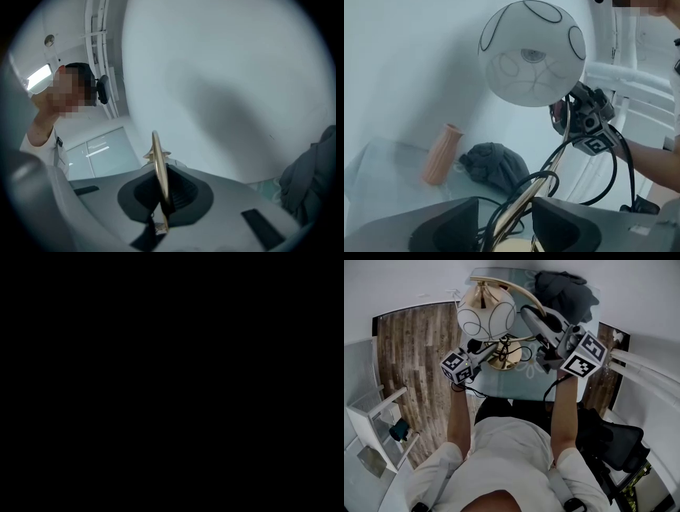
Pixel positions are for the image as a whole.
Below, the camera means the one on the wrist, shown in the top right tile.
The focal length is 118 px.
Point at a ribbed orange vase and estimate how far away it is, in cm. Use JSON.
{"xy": [441, 154], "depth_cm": 20.6}
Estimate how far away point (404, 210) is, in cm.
13.1
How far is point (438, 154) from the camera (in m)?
0.205
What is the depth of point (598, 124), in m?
0.192
